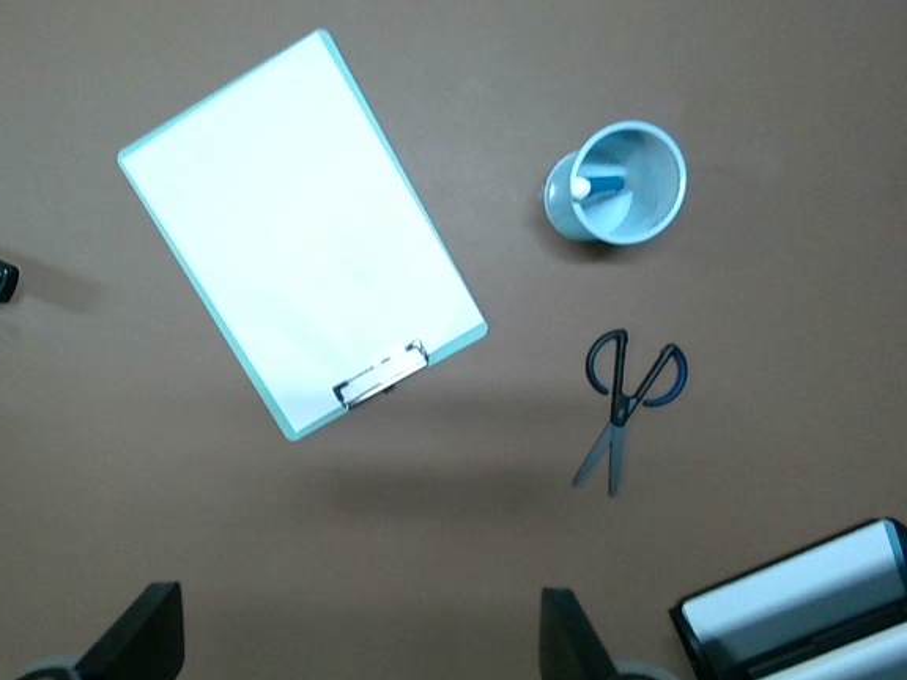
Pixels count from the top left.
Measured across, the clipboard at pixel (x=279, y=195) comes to 8.7 in.
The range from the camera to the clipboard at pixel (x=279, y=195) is 21.9 in.
